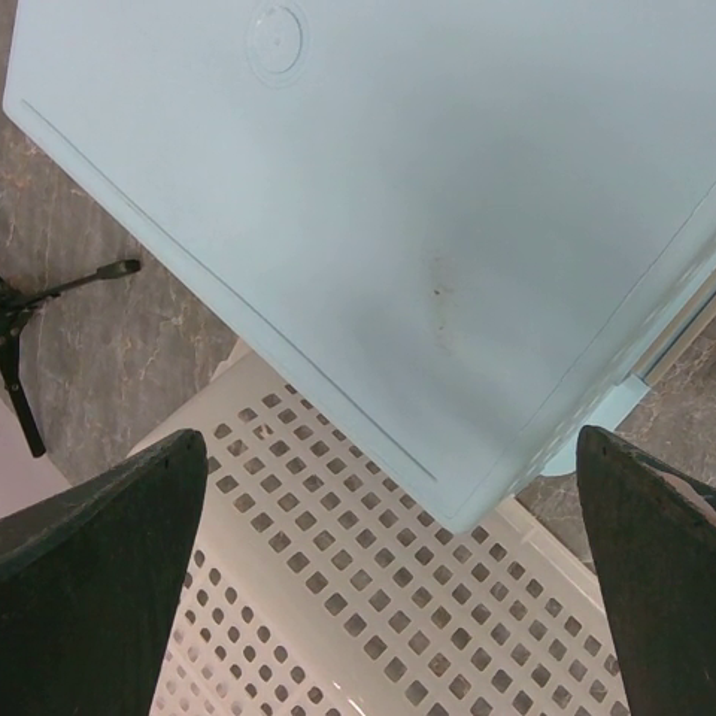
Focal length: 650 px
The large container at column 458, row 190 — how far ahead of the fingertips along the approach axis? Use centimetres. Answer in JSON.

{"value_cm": 6.5}

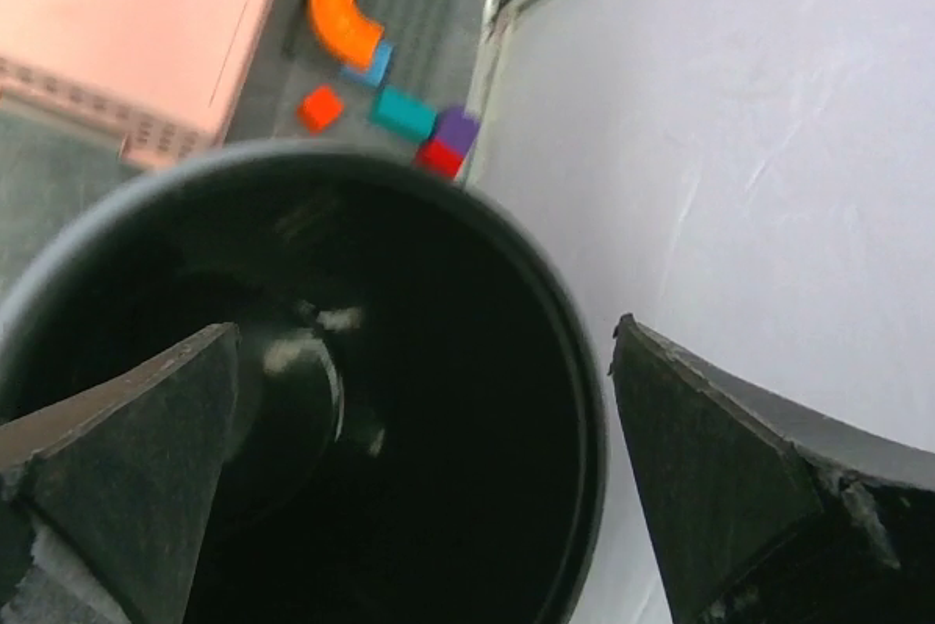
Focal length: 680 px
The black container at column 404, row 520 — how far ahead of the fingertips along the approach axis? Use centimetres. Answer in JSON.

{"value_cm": 4.4}

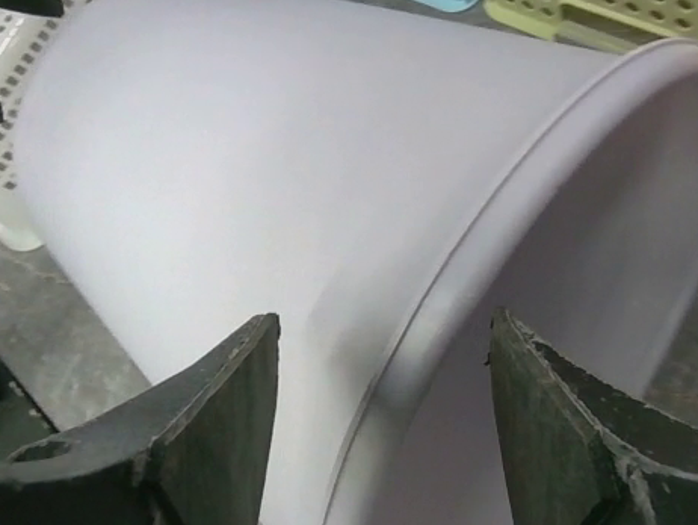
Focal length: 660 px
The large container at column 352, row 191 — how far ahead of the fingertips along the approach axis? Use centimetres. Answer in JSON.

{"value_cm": 4.0}

